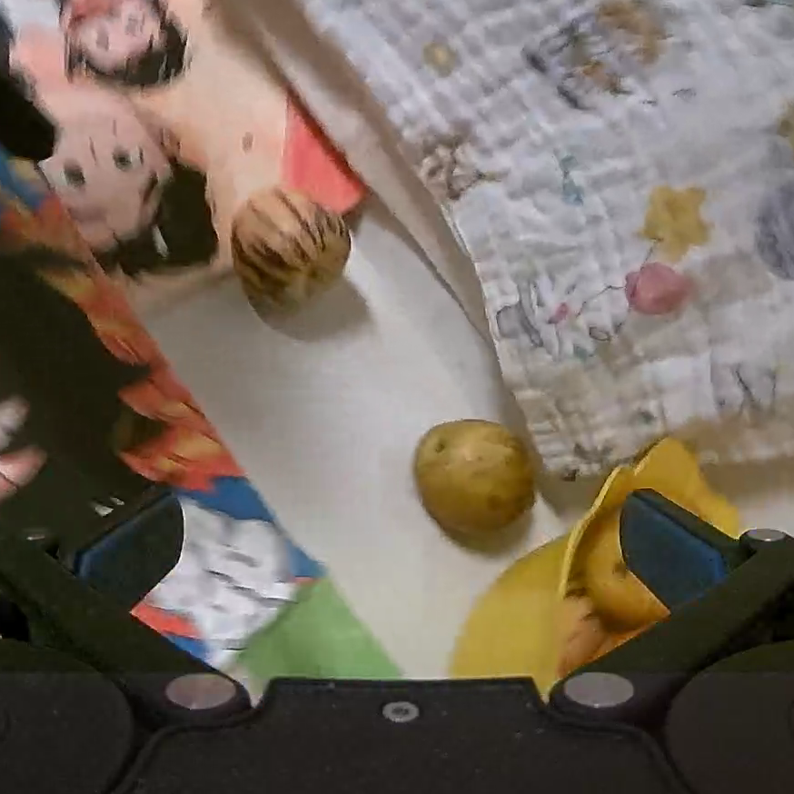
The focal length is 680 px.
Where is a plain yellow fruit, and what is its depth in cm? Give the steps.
Pixel: (471, 466)
Endpoints: (458, 420), (491, 533)
Size in the image = √((491 − 458)² + (533 − 420)²) = 118 px
Physical size ≈ 5.3 cm
Depth = focal length × physical size ÷ size in the image = 680 × 5.3 ÷ 118 = 30.5 cm
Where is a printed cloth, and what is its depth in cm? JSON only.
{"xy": [734, 19], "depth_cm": 21.5}
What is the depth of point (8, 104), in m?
0.148
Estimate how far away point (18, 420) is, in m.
0.209
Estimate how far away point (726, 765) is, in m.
0.041
